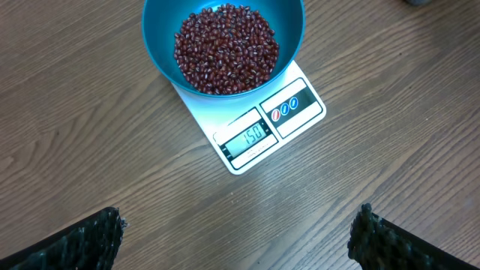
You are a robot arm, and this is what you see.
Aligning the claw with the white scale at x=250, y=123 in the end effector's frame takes 13 mm to the right and 52 mm down.
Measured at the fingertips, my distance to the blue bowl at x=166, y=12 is 268 mm.
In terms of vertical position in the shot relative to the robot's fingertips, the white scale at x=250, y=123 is further up.
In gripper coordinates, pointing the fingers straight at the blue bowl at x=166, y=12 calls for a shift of 86 mm to the left and 77 mm up.
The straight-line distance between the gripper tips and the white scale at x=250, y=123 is 226 mm.
